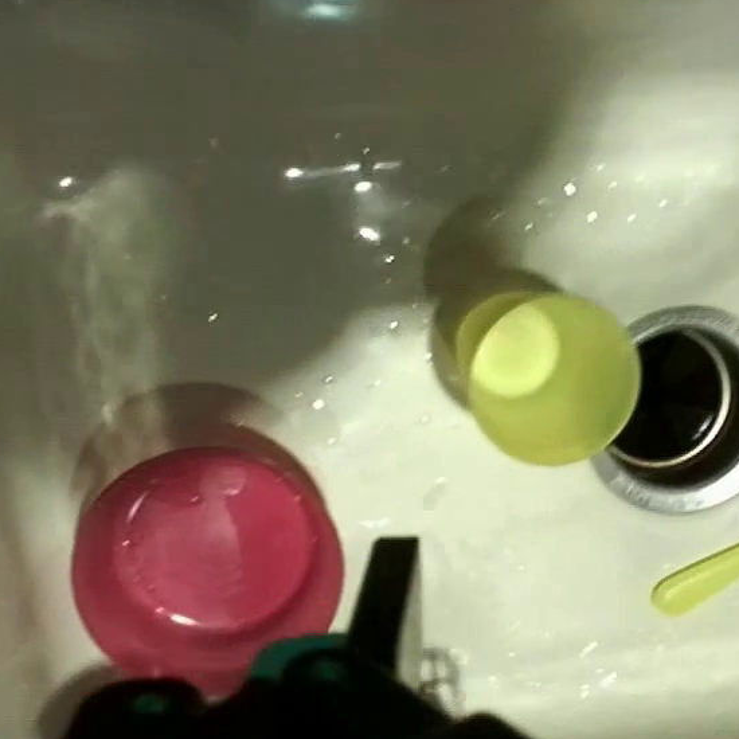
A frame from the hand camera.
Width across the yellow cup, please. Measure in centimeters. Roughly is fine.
7 centimetres
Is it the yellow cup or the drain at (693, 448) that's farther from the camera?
the drain
